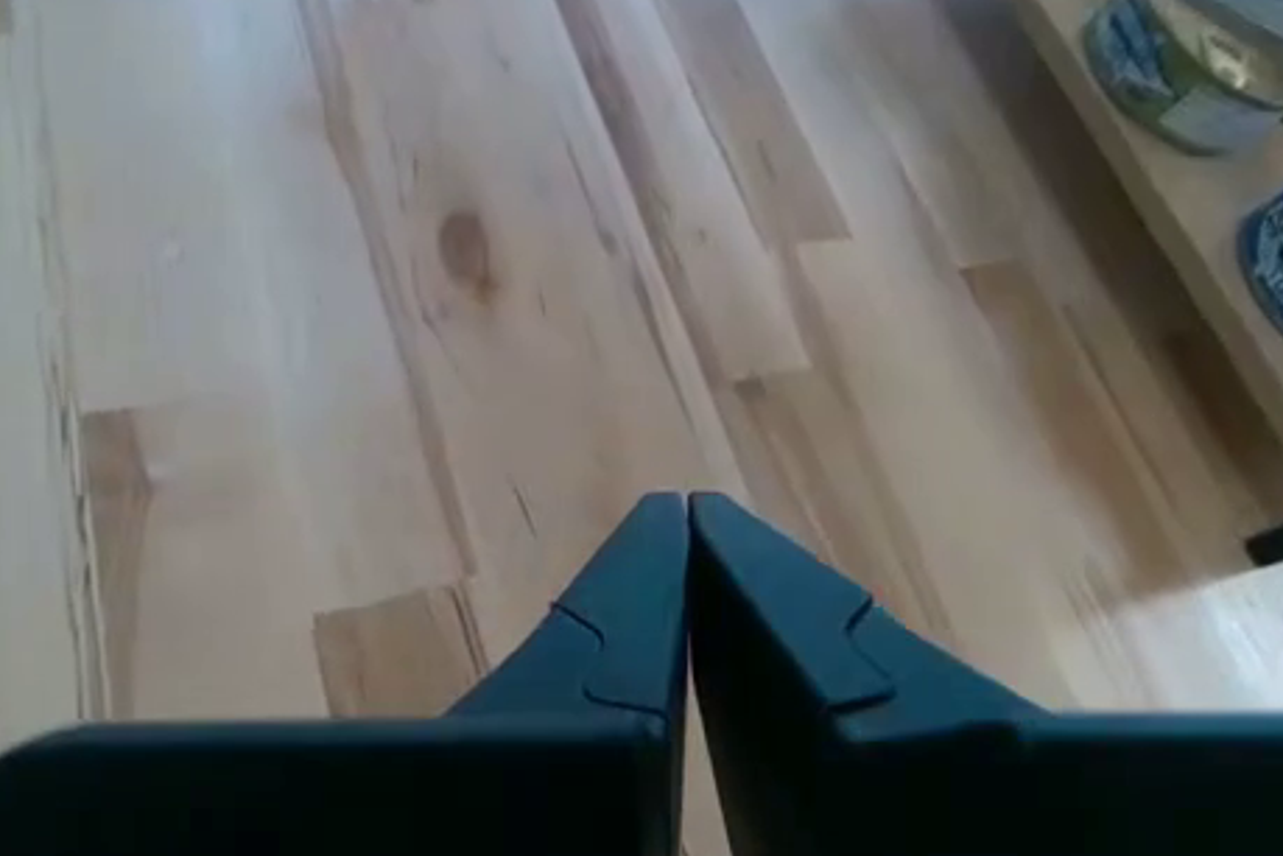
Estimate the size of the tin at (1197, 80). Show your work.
Actual size ≈ 8.2 cm
Endpoints: (1090, 20), (1273, 123)
Size in the image = √((1273 − 1090)² + (123 − 20)²) = 210 px
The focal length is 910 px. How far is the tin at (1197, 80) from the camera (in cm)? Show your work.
Depth = focal length × actual size / size in the image = 910 × 8.2 / 210 = 35.5 cm
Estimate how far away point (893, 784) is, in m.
0.049
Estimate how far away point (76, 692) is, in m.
0.197
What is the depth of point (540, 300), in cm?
28.7
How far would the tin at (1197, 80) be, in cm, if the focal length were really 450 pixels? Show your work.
Depth = focal length × actual size / size in the image = 450 × 8.2 / 210 = 17.6 cm
